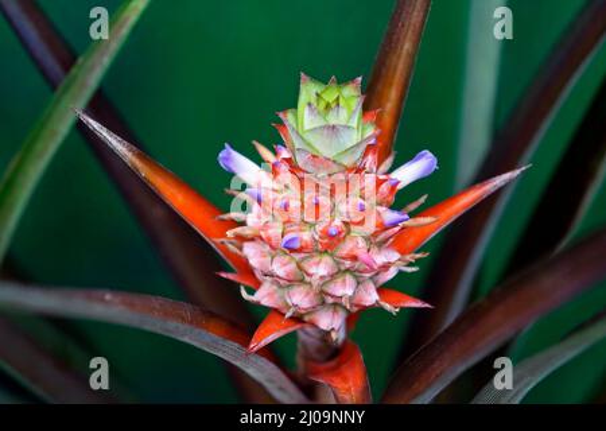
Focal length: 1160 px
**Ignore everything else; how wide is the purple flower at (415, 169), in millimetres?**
The purple flower at (415, 169) is approximately 6 millimetres in width.

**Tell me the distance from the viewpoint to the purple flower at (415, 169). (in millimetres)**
The estimated depth of the purple flower at (415, 169) from the camera is 372 millimetres.

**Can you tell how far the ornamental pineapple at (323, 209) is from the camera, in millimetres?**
The ornamental pineapple at (323, 209) is at a depth of 358 millimetres.

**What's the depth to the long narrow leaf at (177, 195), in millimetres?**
Seen from the camera, the long narrow leaf at (177, 195) lies at a depth of 372 millimetres.

